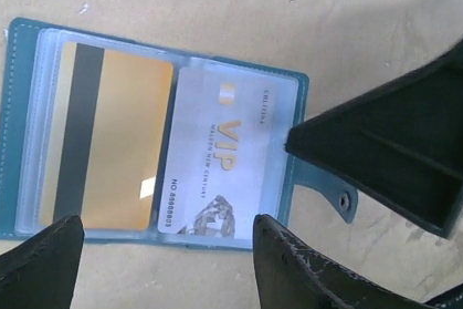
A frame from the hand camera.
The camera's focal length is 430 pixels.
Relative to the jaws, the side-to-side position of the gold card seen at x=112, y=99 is 0.03 meters left.
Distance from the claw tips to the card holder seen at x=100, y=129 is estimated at 0.07 meters.
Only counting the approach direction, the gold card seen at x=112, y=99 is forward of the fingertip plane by 0.07 meters.
